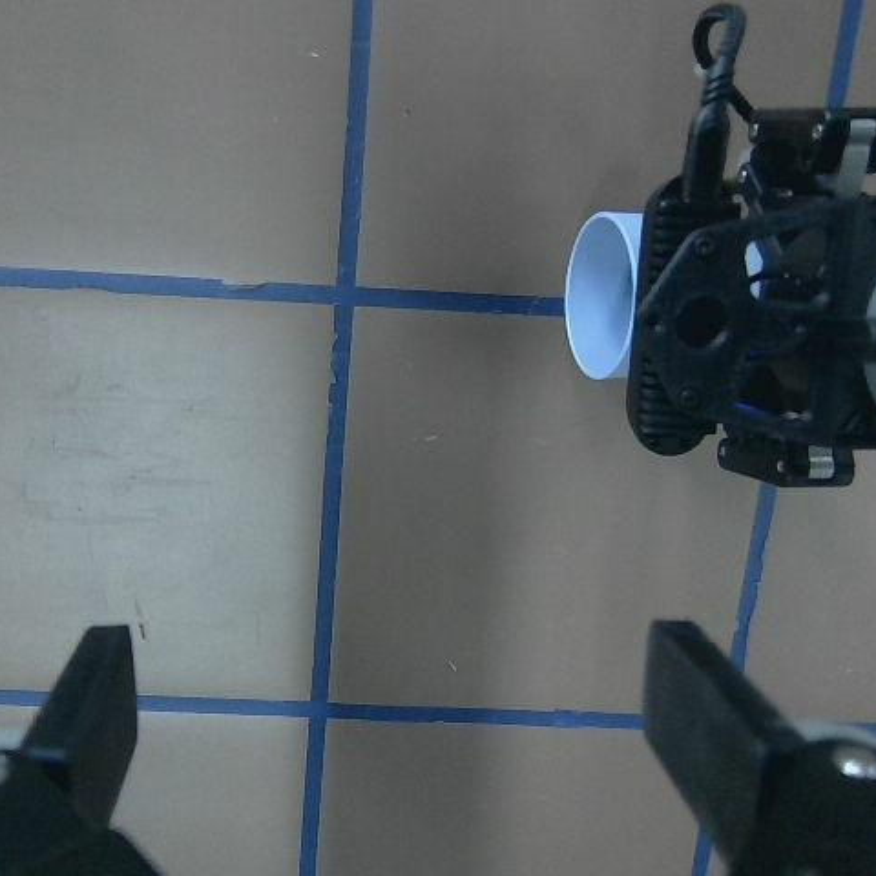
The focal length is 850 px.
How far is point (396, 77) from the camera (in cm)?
42.1
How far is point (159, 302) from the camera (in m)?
0.44
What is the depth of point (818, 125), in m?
0.28
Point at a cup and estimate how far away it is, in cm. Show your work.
Location: (601, 265)
Edge pixels: (593, 378), (607, 213)
Apparent span = √((607 - 593)² + (378 - 213)²) = 166 px
True span ≈ 7.9 cm
Depth = focal length · true span / apparent span = 850 · 7.9 / 166 = 40.5 cm
